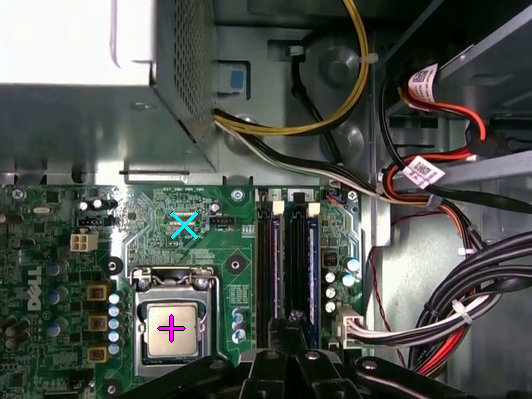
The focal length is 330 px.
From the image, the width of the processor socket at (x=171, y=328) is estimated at 3.0 cm.
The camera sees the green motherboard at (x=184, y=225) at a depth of 20.6 cm.
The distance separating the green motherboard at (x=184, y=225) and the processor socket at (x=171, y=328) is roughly 6.3 cm.
